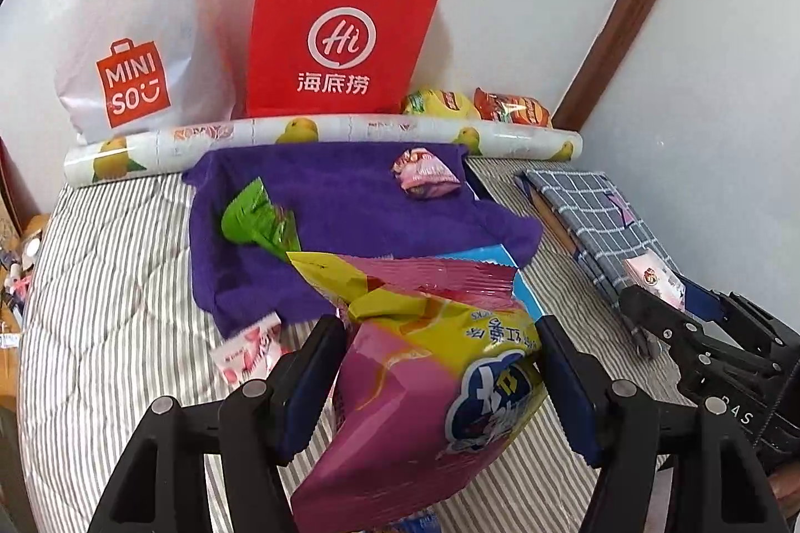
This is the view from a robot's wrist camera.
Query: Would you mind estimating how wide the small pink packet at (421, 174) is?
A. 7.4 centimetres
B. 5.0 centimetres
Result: A.
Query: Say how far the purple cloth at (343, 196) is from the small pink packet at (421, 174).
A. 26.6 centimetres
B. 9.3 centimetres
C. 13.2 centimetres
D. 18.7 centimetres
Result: B.
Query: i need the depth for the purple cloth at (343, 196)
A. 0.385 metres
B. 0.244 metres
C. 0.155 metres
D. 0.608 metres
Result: A.
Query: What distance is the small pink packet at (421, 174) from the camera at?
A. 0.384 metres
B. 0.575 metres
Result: A.
